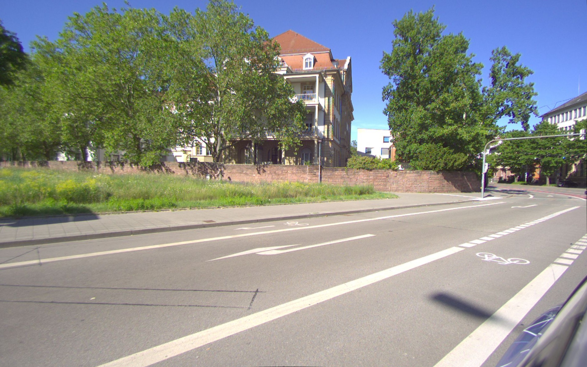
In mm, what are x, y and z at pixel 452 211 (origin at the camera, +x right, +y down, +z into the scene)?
(8047, 1490, 14963)

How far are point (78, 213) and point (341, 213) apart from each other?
9.79 meters

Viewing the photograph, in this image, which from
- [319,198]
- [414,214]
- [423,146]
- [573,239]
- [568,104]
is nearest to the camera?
[573,239]

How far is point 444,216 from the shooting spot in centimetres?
1289

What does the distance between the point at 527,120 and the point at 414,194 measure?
15629 mm

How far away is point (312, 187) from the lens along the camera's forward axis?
19582 millimetres

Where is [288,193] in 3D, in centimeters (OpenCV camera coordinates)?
(-7, 78, 1779)

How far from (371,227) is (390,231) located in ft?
3.08

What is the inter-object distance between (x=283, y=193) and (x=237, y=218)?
23.2 feet

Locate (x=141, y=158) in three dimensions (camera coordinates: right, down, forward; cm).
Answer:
(-1641, -233, 3371)

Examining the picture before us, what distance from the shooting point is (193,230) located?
8.73 m

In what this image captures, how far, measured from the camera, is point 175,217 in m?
9.90

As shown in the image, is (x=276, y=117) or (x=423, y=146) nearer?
(x=276, y=117)

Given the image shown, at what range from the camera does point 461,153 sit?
31.3 metres

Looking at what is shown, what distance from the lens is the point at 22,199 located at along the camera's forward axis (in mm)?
10134

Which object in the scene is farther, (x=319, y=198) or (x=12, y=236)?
(x=319, y=198)

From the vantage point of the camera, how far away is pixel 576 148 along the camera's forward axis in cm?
5766

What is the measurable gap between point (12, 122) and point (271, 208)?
38250 mm

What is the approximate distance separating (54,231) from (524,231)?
512 inches

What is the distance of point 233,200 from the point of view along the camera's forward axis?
44.5 ft

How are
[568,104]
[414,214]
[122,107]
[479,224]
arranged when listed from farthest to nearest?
[568,104] > [122,107] > [414,214] > [479,224]

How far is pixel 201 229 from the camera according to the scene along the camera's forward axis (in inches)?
351

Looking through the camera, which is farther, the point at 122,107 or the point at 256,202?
the point at 122,107
